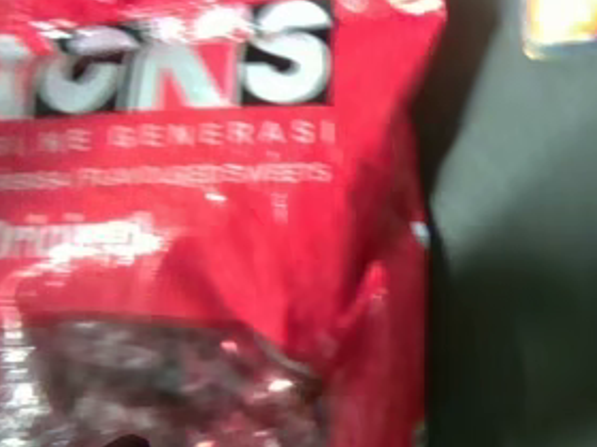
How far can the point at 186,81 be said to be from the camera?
0.401 ft

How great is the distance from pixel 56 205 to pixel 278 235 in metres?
0.04

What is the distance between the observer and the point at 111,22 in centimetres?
12.8

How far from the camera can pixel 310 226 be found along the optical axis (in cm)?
11.7

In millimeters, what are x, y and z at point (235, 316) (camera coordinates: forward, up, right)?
(118, -15, -10)

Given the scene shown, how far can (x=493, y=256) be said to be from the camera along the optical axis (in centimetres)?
13.4

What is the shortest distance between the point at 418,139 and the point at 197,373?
60 millimetres

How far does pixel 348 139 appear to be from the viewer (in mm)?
116

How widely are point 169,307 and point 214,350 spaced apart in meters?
0.01

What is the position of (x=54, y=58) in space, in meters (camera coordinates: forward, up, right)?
(0.130, 0.029, -0.041)

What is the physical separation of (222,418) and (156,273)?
0.03 m

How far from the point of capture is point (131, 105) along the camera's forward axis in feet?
0.41

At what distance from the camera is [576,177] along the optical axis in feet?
0.42

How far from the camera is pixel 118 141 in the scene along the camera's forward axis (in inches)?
4.89
